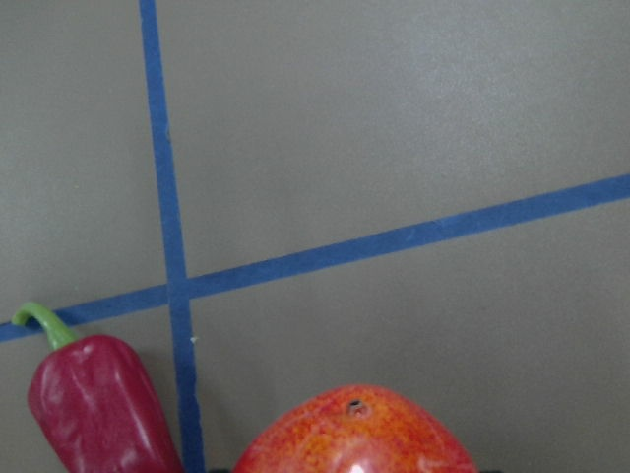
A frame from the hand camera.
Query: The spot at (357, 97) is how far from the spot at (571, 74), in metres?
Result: 0.096 metres
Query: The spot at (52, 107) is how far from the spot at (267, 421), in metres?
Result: 0.210 metres
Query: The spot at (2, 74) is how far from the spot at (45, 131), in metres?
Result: 0.058 metres
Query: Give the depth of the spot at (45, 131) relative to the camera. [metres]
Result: 0.255 metres
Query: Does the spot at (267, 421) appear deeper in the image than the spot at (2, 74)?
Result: no
